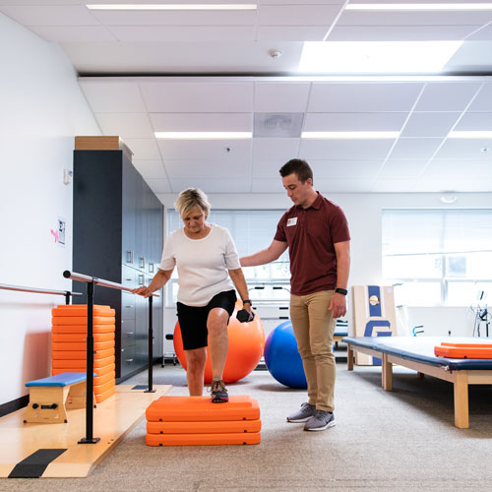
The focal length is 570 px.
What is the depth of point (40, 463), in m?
2.28
